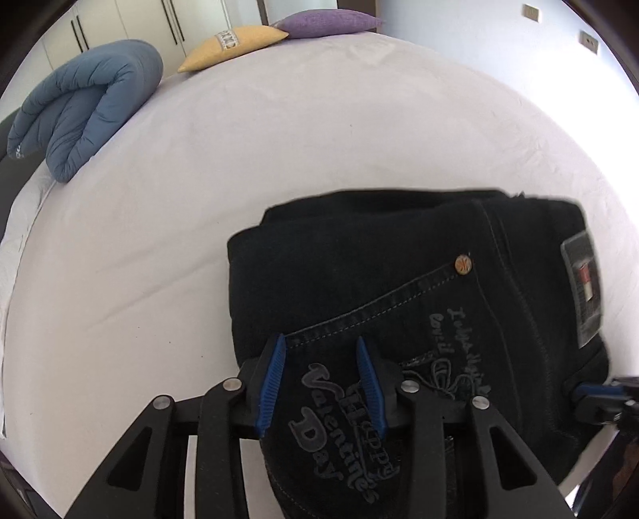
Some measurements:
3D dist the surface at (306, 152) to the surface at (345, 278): 7 inches.
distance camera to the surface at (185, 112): 17 inches.
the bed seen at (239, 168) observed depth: 11 inches.
